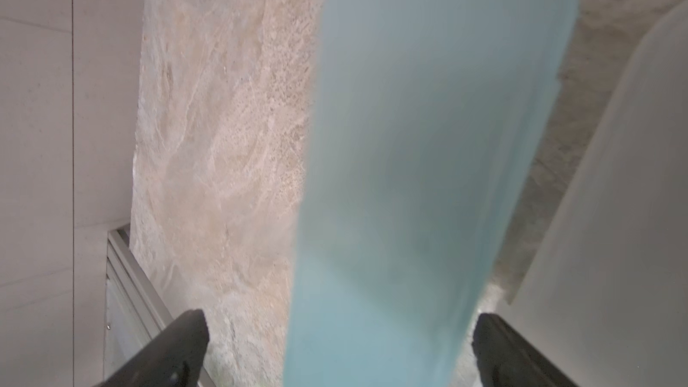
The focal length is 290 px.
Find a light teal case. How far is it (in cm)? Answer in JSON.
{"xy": [450, 10], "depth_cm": 11.4}
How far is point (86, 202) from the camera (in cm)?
41.2
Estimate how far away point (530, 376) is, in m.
0.07
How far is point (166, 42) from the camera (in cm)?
27.9
